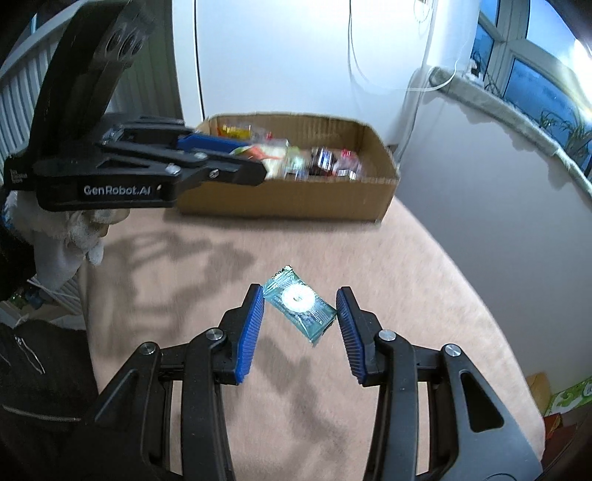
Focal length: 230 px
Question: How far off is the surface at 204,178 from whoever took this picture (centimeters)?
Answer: Roughly 11.7 centimetres.

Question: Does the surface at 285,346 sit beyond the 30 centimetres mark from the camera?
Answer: No.

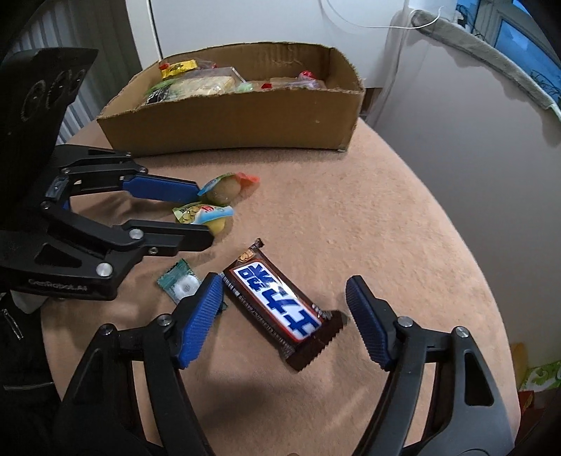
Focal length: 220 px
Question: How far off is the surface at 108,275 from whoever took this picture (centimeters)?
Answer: Roughly 6.7 centimetres.

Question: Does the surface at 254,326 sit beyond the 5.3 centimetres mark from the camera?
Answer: Yes.

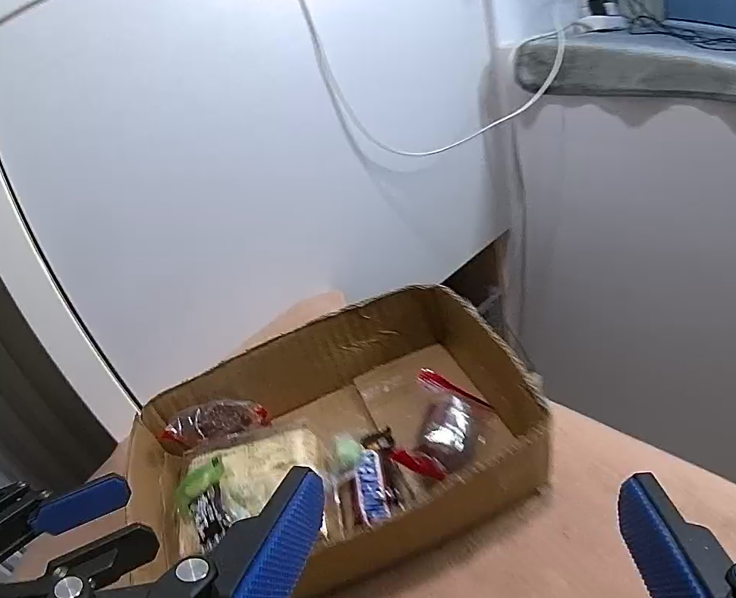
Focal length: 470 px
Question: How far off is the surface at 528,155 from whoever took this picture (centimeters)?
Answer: Roughly 67.4 centimetres.

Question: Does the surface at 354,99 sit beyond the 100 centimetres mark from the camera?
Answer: No.

